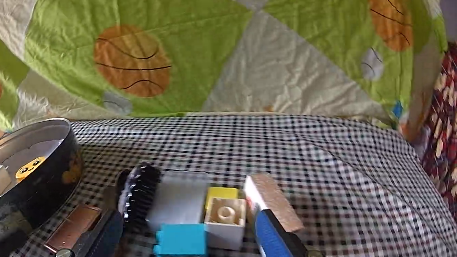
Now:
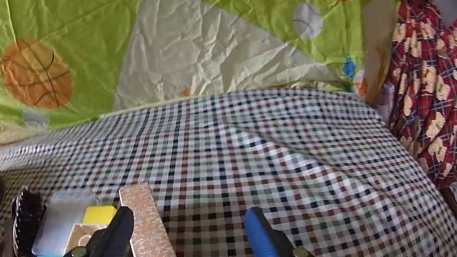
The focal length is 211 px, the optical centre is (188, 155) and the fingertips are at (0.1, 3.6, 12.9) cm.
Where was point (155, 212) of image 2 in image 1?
[280, 195]
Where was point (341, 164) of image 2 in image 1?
[387, 185]
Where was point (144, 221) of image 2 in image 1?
[275, 199]
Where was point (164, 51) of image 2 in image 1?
[259, 69]
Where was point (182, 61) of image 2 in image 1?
[272, 81]
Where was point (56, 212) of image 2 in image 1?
[170, 188]
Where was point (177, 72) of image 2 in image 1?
[266, 89]
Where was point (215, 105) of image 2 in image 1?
[294, 123]
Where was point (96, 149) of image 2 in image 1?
[191, 141]
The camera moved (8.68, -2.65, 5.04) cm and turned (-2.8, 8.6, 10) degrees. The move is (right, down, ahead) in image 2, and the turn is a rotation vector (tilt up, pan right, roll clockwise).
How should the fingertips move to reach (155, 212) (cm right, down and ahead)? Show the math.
In image 1: (280, 195)
Lens distortion: too large to triangulate
Estimated depth ~ 14.3 cm
Right of the camera ~ -2.3 cm
Down from the camera ~ 4.0 cm
Offset = (right, down, depth) - fingertips = (-2.3, 4.0, 14.3) - (0.1, 3.6, 12.9) = (-2.4, 0.4, 1.4) cm
Would the fingertips close on that exact spot? maybe
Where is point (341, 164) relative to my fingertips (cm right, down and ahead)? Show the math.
In image 1: (387, 185)
Lens distortion: too large to triangulate
Estimated depth ~ 19.5 cm
Right of the camera ~ 17.6 cm
Down from the camera ~ 1.0 cm
Offset = (right, down, depth) - fingertips = (17.6, 1.0, 19.5) - (0.1, 3.6, 12.9) = (17.5, -2.6, 6.6) cm
Would the fingertips close on that exact spot? no
